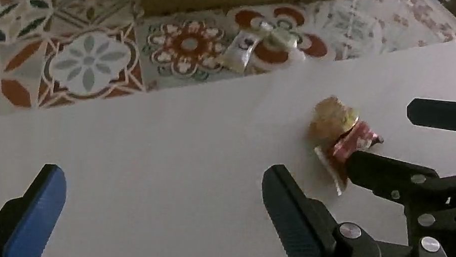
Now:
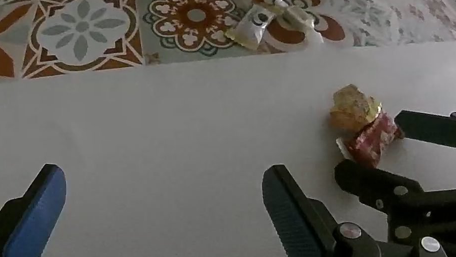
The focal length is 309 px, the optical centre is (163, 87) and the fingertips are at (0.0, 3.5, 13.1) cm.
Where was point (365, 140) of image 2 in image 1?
[343, 146]
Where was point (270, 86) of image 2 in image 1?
[256, 104]
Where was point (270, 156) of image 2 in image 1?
[260, 165]
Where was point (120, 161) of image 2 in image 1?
[125, 174]
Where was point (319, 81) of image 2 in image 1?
[301, 95]
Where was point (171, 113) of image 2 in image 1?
[169, 132]
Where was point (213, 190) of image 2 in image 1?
[209, 196]
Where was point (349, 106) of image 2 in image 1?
[327, 116]
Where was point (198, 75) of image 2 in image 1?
[193, 97]
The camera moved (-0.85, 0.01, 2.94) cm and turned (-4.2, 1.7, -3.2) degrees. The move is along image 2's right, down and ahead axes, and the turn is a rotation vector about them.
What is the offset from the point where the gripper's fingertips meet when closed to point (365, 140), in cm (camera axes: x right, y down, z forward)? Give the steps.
Same point in image 1: (343, 146)
Lens distortion: too large to triangulate
Depth by eye ≈ 14.7 cm
Right of the camera ≈ 11.5 cm
Down from the camera ≈ 3.0 cm
From the fingertips = (right, down, depth) - fingertips = (11.5, 3.0, 14.7) - (0.0, 3.5, 13.1) = (11.5, -0.5, 1.6) cm
Between the fingers? no
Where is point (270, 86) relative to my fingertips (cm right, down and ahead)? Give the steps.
Same point in image 1: (256, 104)
Lens distortion: small
Without the rotation = (256, 104) rotated by (4.2, -1.7, 3.2) degrees = (245, 86)
Disparity in x = 245 - 270 = -25 px
Pixels from centre = 245 - 163 = 82 px
Depth = (focal length · move right - pixels from centre · move ahead) / disparity = (309 · (-0.85) - 82 · 2.94) / (-25) = (-262.65 - 241.08) / (-25) = -503.73 / (-25) = 20.1 cm
Right of the camera ≈ 7.3 cm
Down from the camera ≈ 0.0 cm
From the fingertips = (right, down, depth) - fingertips = (7.3, 0.0, 20.1) - (0.0, 3.5, 13.1) = (7.3, -3.5, 7.0) cm
Between the fingers? no
